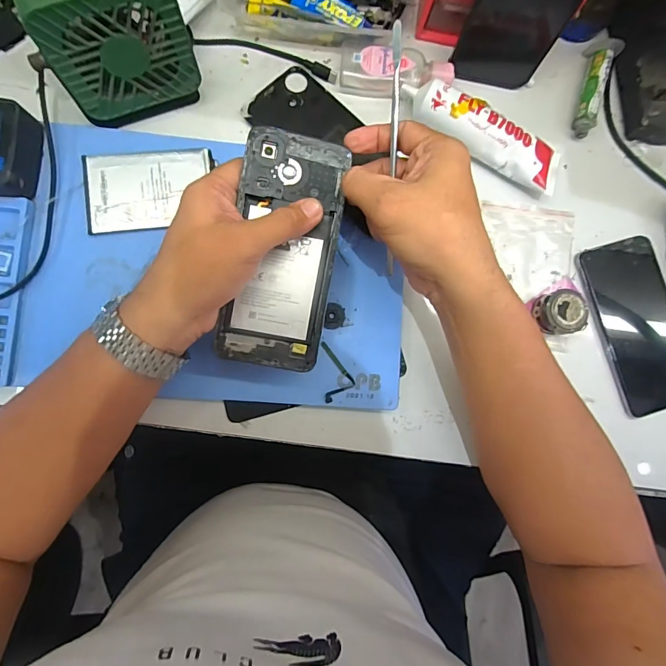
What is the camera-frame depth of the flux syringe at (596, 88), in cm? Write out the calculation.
Edges: (608, 38), (573, 136)
Real span parallel to the image plane: about 9.9 cm
Span in pixels = sqrt((608 - 573)^2 + (136 - 38)^2) = 104 px
Focal length: about 410 px
Depth = focal length * real span / span in pixels = 410 * 9.9 / 104 = 39.0 cm
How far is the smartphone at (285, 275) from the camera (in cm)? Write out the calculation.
Edges: (302, 135), (262, 364)
Real span parallel to the image plane: about 17.2 cm
Span in pixels = sqrt((302 - 262)^2 + (364 - 135)^2) = 232 px
Depth = focal length * real span / span in pixels = 410 * 17.2 / 232 = 30.4 cm
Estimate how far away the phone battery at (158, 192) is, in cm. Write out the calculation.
Edges: (83, 176), (217, 165)
Real span parallel to the image plane: about 11.2 cm
Span in pixels = sqrt((217 - 83)^2 + (176 - 165)^2) = 134 px
Depth = focal length * real span / span in pixels = 410 * 11.2 / 134 = 34.3 cm
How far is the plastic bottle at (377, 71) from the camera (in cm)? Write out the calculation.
Edges: (338, 71), (454, 71)
Real span parallel to the image plane: about 10.6 cm
Span in pixels = 454 - 338 = 116 px
Depth = focal length * real span / span in pixels = 410 * 10.6 / 116 = 37.5 cm
